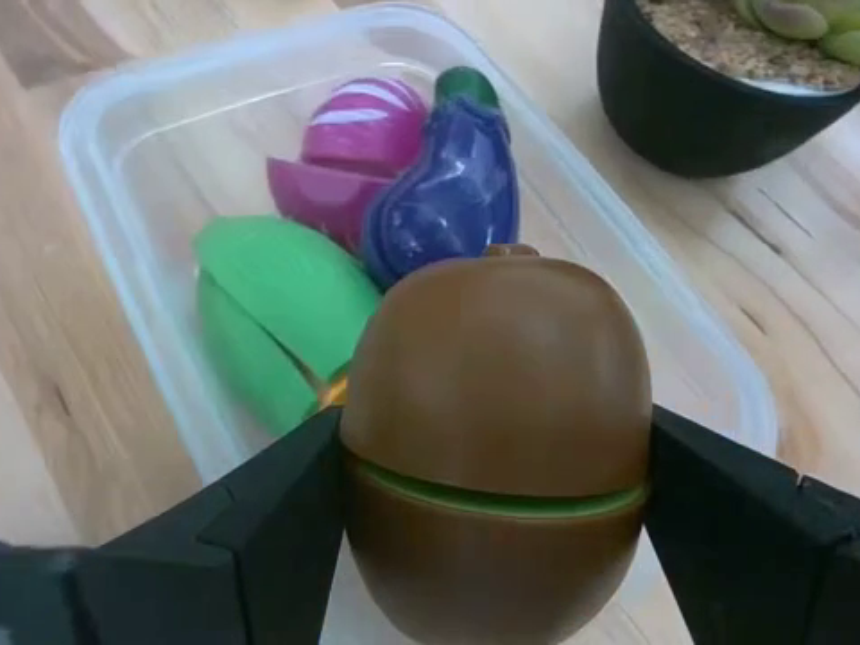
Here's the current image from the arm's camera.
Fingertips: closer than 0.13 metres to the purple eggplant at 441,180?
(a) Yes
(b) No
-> a
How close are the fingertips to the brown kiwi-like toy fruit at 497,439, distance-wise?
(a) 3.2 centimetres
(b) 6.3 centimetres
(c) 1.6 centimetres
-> a
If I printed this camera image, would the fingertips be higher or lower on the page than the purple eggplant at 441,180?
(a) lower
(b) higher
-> a
